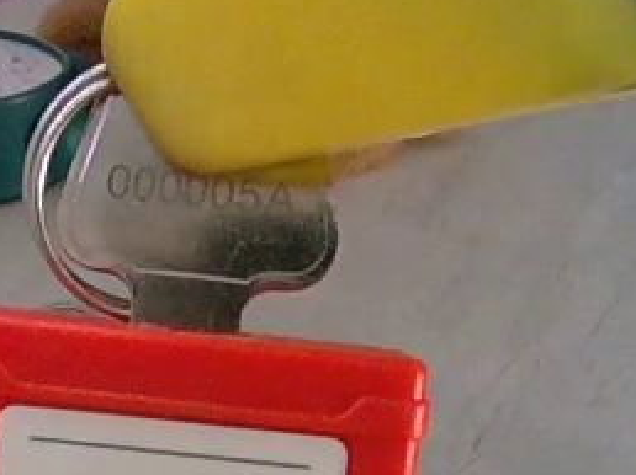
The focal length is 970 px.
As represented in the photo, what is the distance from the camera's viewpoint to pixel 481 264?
1.424ft

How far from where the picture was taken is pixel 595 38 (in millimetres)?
61

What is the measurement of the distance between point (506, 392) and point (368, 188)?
0.470ft

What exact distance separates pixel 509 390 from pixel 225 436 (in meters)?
0.31

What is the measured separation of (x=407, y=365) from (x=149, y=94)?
1.17 inches

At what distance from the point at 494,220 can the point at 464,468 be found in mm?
152

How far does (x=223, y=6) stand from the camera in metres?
0.07

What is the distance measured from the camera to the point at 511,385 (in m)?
0.37

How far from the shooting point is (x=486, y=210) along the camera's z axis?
0.47 metres

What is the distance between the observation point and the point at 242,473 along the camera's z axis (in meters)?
0.07

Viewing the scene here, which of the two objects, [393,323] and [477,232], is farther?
[477,232]

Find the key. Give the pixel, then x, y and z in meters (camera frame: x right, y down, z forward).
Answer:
[208,230], at (-0.009, -0.001, 0.081)

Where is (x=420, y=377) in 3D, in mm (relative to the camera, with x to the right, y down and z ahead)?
(7, 10, 74)

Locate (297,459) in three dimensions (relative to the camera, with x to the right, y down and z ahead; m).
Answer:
(-0.001, 0.016, 0.071)

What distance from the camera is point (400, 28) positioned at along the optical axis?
2.58 inches

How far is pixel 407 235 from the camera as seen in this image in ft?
1.47

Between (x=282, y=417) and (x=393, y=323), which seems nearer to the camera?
(x=282, y=417)

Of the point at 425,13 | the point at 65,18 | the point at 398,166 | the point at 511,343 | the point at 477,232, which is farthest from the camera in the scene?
the point at 65,18
